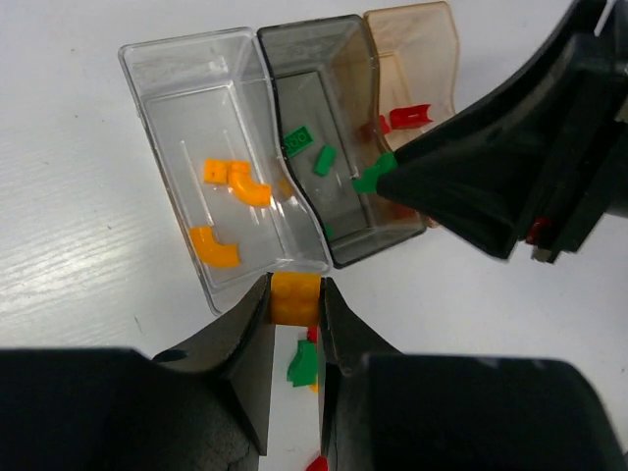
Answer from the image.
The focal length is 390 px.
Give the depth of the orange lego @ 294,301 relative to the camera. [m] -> 0.113
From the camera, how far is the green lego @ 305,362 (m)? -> 0.033
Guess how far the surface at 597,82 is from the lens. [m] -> 0.123
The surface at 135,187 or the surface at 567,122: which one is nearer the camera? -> surface at 567,122
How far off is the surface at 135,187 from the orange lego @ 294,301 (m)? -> 0.200
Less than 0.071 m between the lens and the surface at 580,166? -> No
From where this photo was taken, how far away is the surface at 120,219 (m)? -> 0.262
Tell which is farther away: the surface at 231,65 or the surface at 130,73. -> surface at 231,65
